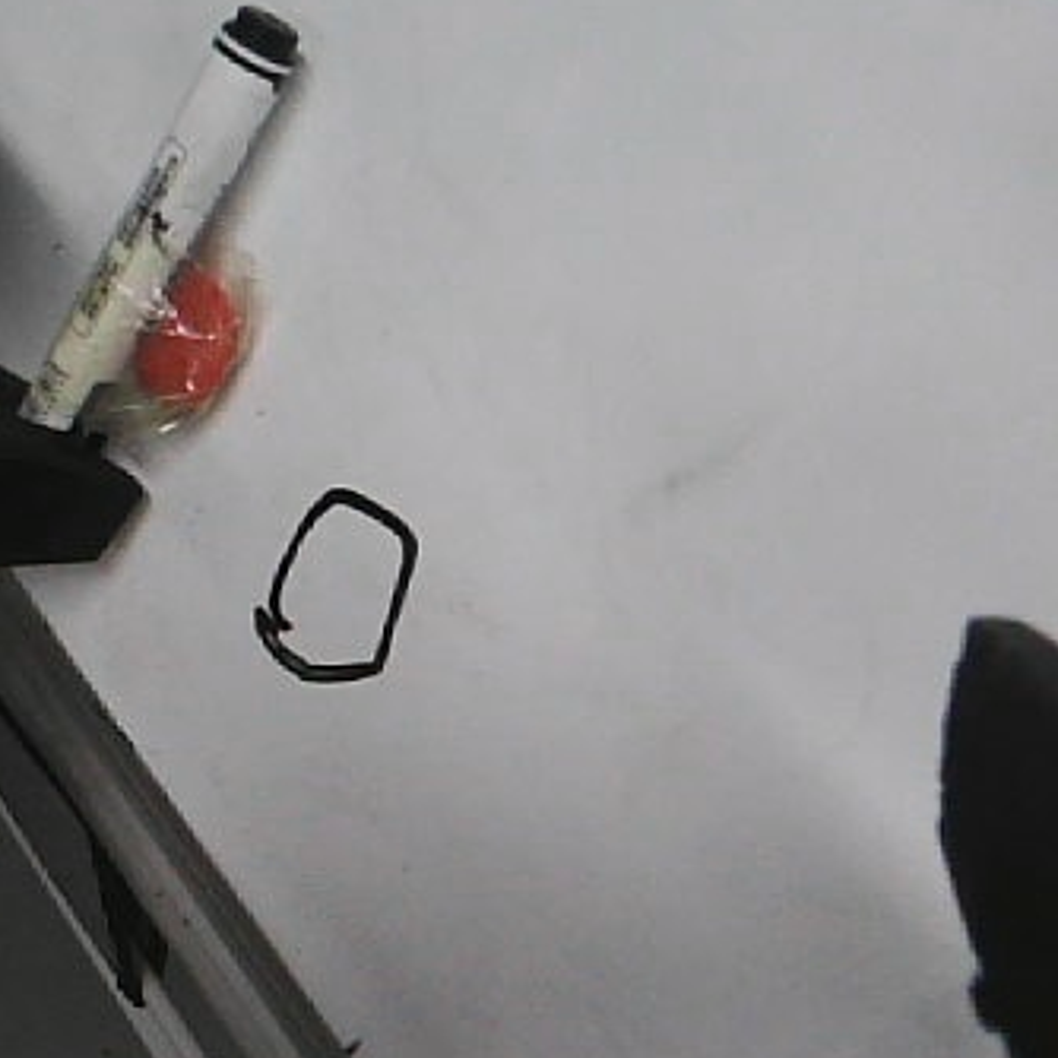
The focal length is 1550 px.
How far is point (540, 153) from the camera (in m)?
0.269
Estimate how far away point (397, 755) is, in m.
0.289
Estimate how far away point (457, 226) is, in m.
0.280
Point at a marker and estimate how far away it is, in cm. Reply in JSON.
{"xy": [232, 99], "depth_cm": 29.0}
